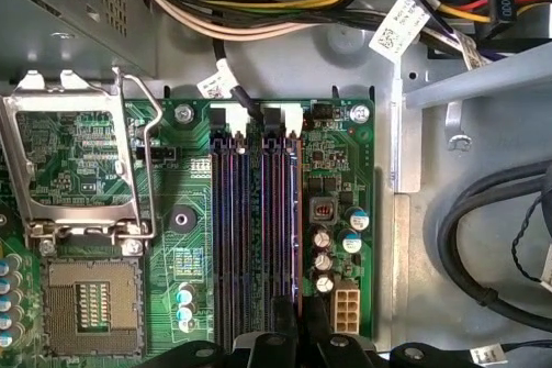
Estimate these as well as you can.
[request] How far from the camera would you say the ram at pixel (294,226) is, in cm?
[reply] 16.9
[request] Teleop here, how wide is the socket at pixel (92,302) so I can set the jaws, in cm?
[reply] 4.0
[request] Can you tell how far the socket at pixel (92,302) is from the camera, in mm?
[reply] 182
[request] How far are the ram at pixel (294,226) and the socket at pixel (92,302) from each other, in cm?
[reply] 9.1
